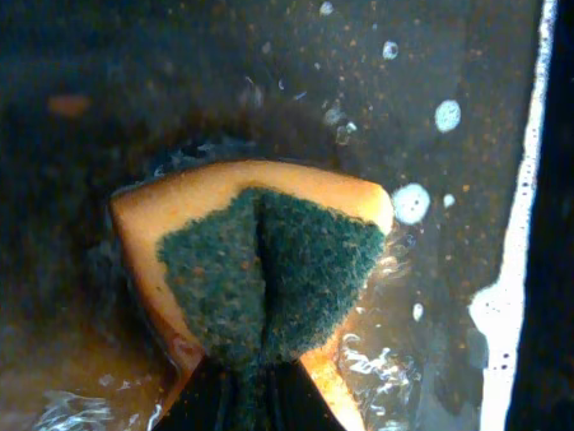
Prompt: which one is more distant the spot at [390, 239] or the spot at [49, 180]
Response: the spot at [390, 239]

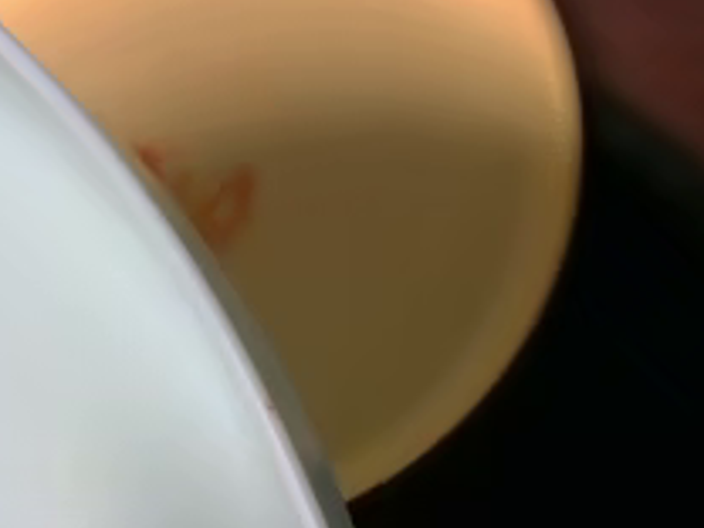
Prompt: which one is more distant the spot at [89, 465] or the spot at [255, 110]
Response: the spot at [255, 110]

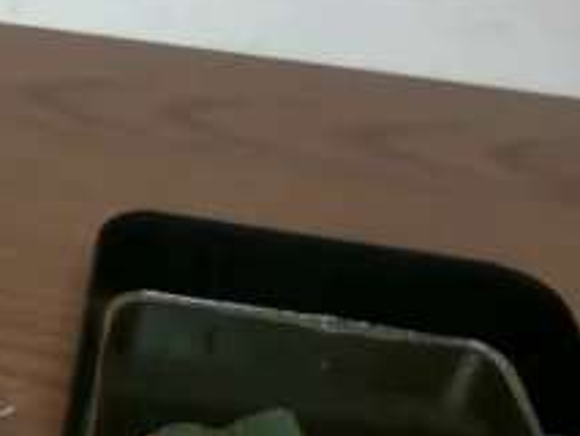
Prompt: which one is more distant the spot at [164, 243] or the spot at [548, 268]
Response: the spot at [548, 268]

